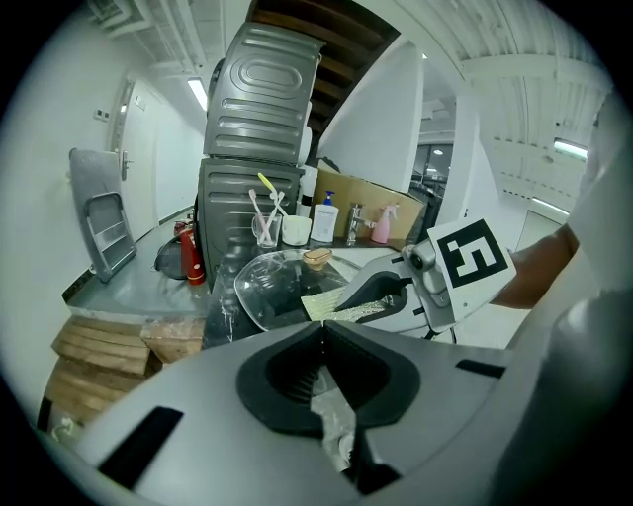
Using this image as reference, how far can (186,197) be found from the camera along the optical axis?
9.315ft

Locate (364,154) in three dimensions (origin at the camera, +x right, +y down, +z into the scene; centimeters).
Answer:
(48.6, -99.7, 137.2)

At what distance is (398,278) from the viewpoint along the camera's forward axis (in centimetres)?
16.7

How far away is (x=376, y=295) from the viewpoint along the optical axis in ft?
0.65

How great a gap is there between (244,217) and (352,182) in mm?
582

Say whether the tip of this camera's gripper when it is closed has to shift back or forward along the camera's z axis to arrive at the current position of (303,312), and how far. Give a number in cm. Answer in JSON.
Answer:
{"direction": "forward", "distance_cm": 11.8}

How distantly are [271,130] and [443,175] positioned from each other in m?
6.06

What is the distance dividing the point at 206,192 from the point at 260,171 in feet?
0.95

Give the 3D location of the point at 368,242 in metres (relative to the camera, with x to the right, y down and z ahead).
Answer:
(0.255, -0.036, 0.731)

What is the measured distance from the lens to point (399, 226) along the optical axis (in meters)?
0.85

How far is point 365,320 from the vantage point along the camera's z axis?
0.529ft

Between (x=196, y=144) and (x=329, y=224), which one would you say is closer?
(x=329, y=224)

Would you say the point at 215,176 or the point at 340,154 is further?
the point at 340,154

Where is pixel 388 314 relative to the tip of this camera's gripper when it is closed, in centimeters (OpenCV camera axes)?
(7.2, 2.1, 4.2)

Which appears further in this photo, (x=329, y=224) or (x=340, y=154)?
(x=340, y=154)

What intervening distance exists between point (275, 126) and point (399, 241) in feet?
3.10

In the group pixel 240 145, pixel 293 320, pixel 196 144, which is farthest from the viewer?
pixel 196 144

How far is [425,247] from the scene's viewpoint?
0.14 m

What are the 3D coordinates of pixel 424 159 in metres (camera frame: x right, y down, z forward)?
(4.146, -3.510, 4.545)

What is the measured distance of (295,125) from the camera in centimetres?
63.4

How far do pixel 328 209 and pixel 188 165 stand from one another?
416.9 centimetres

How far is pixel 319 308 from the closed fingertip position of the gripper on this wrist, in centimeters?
9.1

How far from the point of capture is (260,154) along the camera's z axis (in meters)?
0.63

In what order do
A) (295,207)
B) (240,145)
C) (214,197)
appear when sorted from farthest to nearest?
(295,207), (214,197), (240,145)

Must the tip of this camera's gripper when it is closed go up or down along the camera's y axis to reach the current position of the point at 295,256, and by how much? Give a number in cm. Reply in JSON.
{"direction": "up", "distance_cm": 3.4}

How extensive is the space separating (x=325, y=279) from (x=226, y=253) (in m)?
0.28

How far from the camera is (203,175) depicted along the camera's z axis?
0.57 metres
